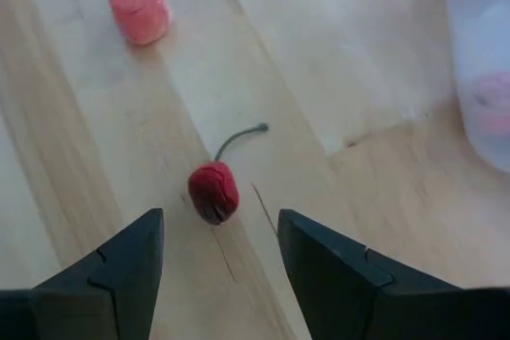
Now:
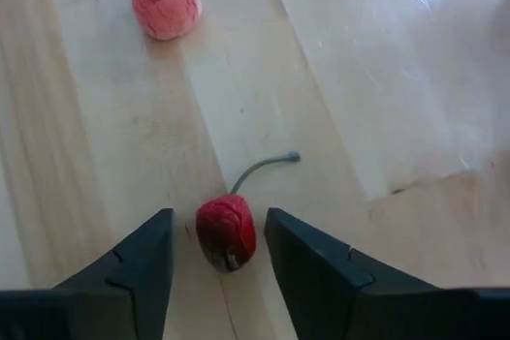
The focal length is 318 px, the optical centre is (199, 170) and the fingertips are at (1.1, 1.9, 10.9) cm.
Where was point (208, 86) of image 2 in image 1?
[186, 78]
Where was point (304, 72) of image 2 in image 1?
[263, 56]
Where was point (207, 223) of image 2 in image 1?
[197, 186]
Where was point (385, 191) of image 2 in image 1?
[341, 146]
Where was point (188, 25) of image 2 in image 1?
[162, 30]
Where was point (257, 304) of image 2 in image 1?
[244, 243]
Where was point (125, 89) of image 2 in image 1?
[117, 89]
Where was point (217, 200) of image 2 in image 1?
[204, 166]
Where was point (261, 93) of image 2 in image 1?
[230, 79]
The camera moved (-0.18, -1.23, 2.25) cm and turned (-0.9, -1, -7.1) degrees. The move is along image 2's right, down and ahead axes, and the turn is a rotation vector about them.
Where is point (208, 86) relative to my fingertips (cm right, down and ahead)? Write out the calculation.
In image 1: (186, 78)
Lens distortion: small
Without the rotation = (186, 78) rotated by (0.9, 1, 7.1) degrees = (203, 72)
Parallax in y = 72 - 86 = -14 px
Pixels from centre = 72 - 170 = -98 px
Depth = (focal length × move down - pixels from centre × move ahead) / parallax = (318 × (-1.23) - (-98) × 2.25) / (-14) = (-391.14 - (-220.5)) / (-14) = -170.64 / (-14) = 12.2 cm
Right of the camera = (x - centre x) × depth / focal length = (208 - 199) × 12.2 / 318 = 0.3 cm
Down from the camera = (y - centre y) × depth / focal length = (86 - 170) × 12.2 / 318 = -3.2 cm
Offset = (right, down, depth) - fingertips = (0.3, -3.2, 12.2) - (1.1, 1.9, 10.9) = (-0.8, -5.1, 1.3) cm
Would closing now pinch that exact spot? no
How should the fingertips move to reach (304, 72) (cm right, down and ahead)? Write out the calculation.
In image 1: (263, 56)
Lens distortion: small
Without the rotation = (263, 56) rotated by (0.9, 1, 7.1) degrees = (283, 59)
Parallax in x = 283 - 304 = -21 px
Pixels from centre = 283 - 199 = 84 px
Depth = (focal length × move right - pixels from centre × move ahead) / parallax = (318 × (-0.18) - 84 × 2.25) / (-21) = (-57.24 - 189) / (-21) = -246.24 / (-21) = 11.7 cm
Right of the camera = (x - centre x) × depth / focal length = (304 - 199) × 11.7 / 318 = 3.9 cm
Down from the camera = (y - centre y) × depth / focal length = (72 - 170) × 11.7 / 318 = -3.6 cm
Offset = (right, down, depth) - fingertips = (3.9, -3.6, 11.7) - (1.1, 1.9, 10.9) = (2.8, -5.5, 0.8) cm
Would closing now pinch that exact spot? no
